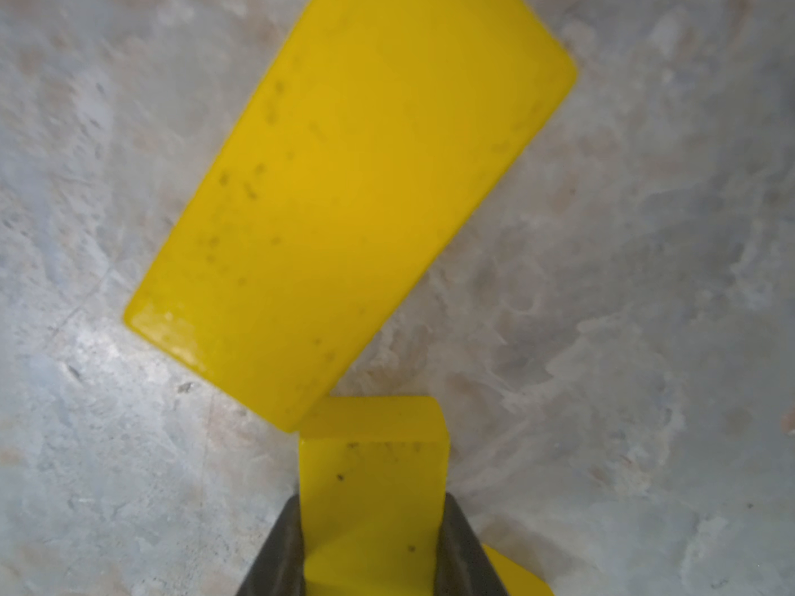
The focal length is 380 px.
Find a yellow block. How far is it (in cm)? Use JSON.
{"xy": [373, 441], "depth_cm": 7.6}
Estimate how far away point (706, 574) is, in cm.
11.3
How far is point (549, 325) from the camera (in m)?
0.086
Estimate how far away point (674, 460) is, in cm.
10.0
